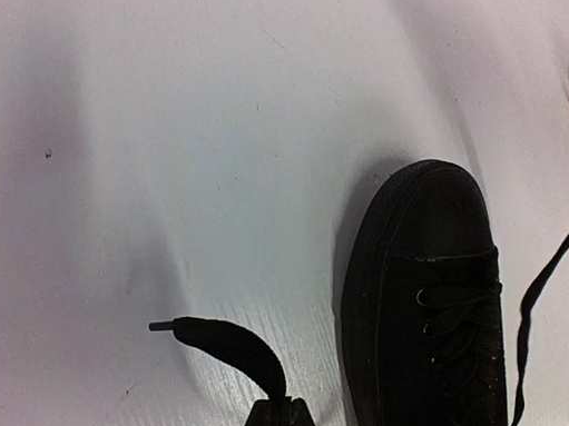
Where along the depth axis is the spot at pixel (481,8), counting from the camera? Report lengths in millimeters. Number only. 285
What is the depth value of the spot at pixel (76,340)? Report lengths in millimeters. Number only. 148
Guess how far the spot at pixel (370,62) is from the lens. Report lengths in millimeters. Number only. 225
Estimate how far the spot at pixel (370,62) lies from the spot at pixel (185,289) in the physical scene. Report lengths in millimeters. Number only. 175
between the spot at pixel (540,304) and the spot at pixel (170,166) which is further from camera spot at pixel (540,304)
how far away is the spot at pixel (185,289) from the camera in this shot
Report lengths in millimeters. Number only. 168
